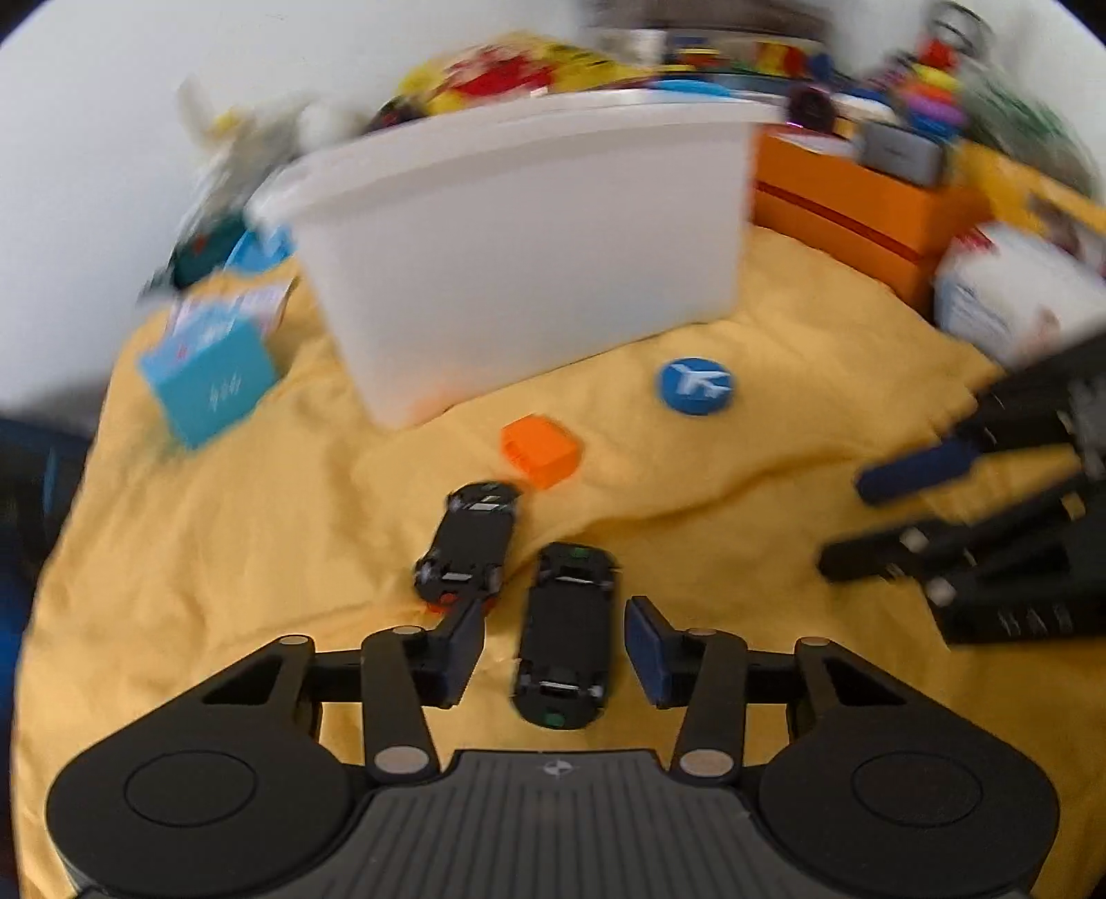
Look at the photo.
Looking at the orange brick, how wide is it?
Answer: 34mm
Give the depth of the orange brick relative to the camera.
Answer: 214mm
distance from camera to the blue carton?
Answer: 254mm
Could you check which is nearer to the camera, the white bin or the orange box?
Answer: The white bin
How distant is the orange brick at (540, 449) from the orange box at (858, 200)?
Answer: 316mm
